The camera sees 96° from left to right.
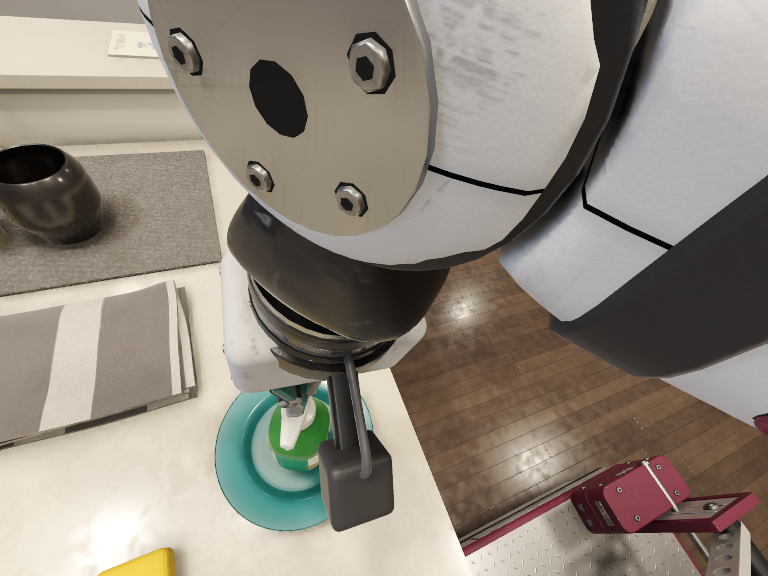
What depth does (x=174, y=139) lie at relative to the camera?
73.3 cm

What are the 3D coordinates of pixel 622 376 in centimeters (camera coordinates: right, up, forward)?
(117.9, -43.8, 169.9)

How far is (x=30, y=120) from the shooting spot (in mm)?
619

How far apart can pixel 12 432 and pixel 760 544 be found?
229.2cm

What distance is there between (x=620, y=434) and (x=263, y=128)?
193.3 cm

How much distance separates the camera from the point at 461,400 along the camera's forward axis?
1477 mm

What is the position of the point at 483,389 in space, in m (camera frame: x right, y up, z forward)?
(0.442, -0.451, 1.525)

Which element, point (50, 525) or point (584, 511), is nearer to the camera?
point (50, 525)

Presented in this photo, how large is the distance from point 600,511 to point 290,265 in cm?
129.1

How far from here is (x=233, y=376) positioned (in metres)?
0.141

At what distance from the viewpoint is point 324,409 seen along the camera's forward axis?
0.363 meters

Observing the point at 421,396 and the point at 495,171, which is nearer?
the point at 495,171

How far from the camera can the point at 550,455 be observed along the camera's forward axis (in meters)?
1.409

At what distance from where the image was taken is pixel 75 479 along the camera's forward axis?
0.380 metres

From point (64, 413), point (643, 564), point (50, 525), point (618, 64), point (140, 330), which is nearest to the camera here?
point (618, 64)

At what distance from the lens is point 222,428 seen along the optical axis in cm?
41.7

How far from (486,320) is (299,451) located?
1535 mm

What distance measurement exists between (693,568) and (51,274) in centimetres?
176.3

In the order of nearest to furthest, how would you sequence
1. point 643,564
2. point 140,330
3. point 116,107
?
point 140,330, point 116,107, point 643,564

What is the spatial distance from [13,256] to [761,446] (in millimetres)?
2684

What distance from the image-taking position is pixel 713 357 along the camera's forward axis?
44 mm

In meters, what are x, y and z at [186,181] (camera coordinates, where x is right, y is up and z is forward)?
(-0.380, 0.205, 0.661)

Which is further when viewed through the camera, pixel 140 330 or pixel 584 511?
pixel 584 511
